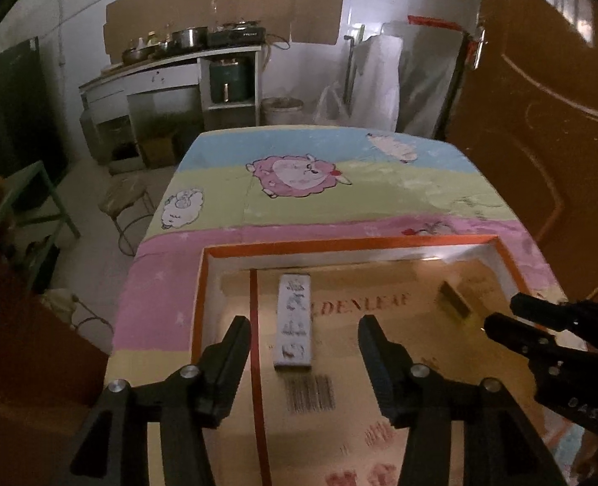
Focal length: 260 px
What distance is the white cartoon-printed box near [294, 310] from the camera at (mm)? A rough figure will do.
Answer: That's 184 mm.
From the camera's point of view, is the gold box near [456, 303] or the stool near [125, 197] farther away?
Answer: Farther: the stool
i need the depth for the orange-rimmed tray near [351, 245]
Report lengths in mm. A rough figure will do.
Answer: 214 mm from the camera.
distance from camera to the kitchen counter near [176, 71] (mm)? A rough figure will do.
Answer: About 1087 mm.
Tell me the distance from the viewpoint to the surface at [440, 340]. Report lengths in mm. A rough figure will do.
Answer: That's 177 mm.
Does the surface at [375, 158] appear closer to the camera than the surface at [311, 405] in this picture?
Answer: No
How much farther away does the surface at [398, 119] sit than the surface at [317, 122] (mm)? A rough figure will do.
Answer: Something like 241 mm.
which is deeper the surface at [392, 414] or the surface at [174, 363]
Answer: The surface at [174, 363] sits farther back.
